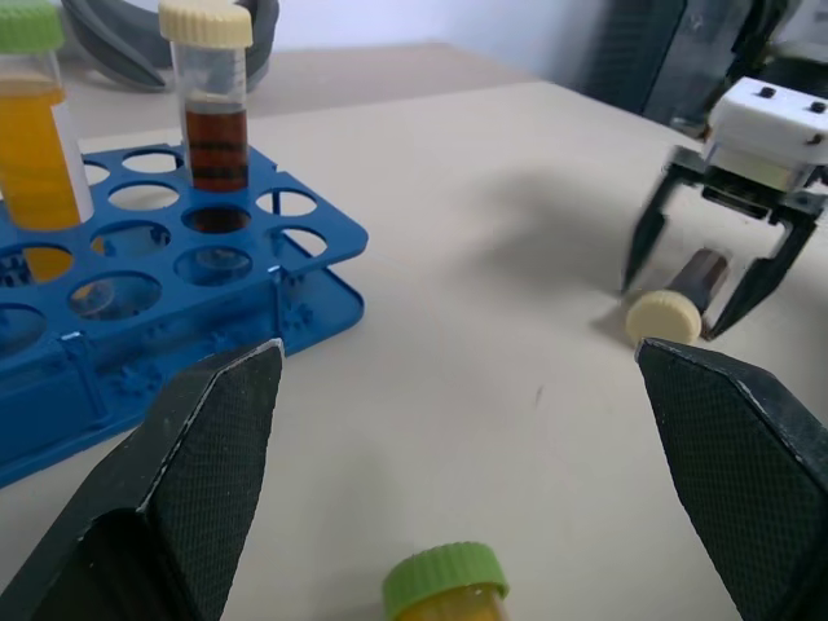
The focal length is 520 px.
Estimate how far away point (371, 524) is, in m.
0.164
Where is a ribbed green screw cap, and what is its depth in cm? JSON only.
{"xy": [446, 568], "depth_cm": 13.3}
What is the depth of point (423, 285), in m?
0.274
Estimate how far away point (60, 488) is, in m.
0.160
